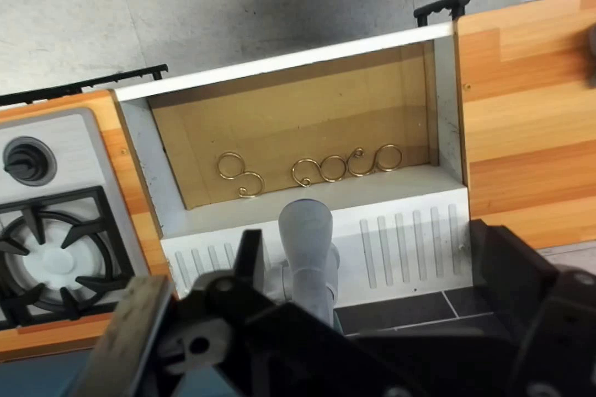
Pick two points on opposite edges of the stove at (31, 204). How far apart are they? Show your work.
True span: about 23.0 cm
Edge pixels: (16, 122), (53, 320)
Apparent span = sqrt((53 - 16)^2 + (320 - 122)^2) = 201 px
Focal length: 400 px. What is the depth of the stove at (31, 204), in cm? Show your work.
Depth = focal length * true span / apparent span = 400 * 23.0 / 201 = 45.8 cm
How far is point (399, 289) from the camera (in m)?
0.449
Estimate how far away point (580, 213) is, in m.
0.415
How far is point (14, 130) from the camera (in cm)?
41.9
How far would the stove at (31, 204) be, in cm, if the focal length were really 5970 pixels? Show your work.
Depth = focal length * true span / apparent span = 5970 * 23.0 / 201 = 683.1 cm
